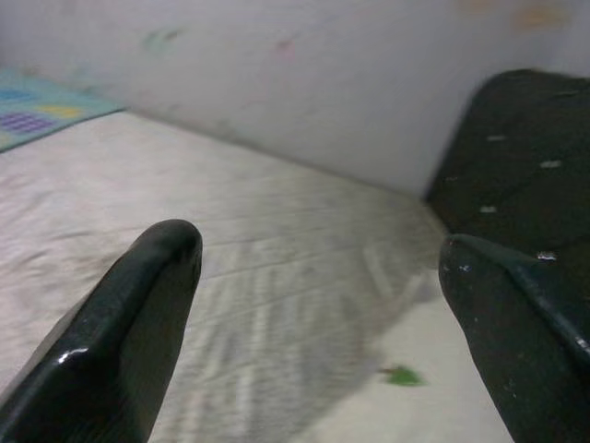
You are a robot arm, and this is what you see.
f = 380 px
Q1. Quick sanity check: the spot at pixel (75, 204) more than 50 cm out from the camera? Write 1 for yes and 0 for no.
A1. 1

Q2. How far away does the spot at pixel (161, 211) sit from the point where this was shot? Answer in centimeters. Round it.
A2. 85

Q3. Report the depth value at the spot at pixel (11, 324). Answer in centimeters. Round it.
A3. 50

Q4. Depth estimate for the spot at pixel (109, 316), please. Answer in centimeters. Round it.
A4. 6

